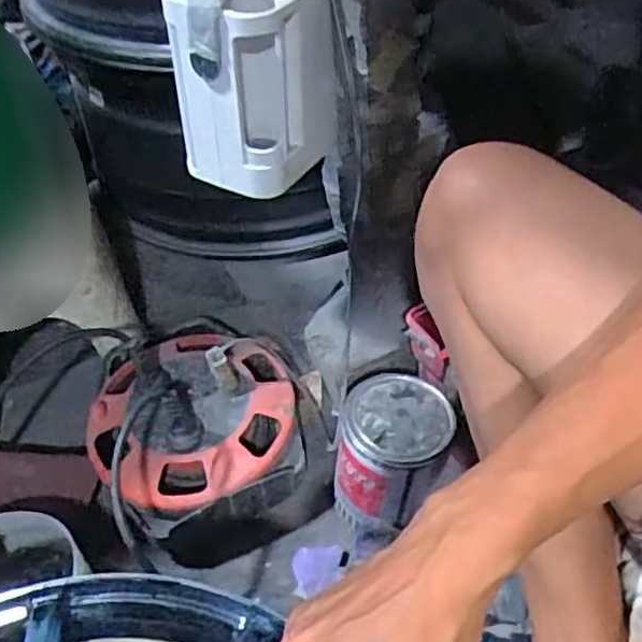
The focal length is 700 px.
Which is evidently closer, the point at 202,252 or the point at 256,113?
the point at 256,113

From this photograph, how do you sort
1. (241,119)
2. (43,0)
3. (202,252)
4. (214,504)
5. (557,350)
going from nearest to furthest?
(557,350) → (241,119) → (214,504) → (43,0) → (202,252)

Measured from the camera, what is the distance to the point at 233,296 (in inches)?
34.67

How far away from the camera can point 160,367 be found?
0.70 metres

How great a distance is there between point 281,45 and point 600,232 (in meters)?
0.26

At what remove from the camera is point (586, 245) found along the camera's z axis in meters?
0.40

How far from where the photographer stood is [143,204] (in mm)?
915

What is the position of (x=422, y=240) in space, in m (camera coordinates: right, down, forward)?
(0.071, -0.056, 0.481)

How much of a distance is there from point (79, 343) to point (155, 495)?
197 mm

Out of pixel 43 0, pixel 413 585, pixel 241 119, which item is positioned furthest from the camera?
pixel 43 0

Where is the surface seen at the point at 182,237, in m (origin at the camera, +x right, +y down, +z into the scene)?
(-0.184, -0.112, 0.933)

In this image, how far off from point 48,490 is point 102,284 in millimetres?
210

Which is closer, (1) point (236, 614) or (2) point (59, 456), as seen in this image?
(1) point (236, 614)

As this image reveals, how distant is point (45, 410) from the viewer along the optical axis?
771 millimetres

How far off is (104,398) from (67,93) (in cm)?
43.1

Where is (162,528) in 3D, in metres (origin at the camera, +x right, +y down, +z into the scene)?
(-0.141, 0.185, 0.640)

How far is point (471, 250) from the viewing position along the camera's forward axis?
1.368 feet

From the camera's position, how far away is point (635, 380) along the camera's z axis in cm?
33.1

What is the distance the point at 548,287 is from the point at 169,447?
38.5 centimetres

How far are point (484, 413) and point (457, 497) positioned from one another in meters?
0.13

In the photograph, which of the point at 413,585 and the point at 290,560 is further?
the point at 290,560

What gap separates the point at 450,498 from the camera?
346mm

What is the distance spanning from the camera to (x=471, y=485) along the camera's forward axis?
34.4 cm
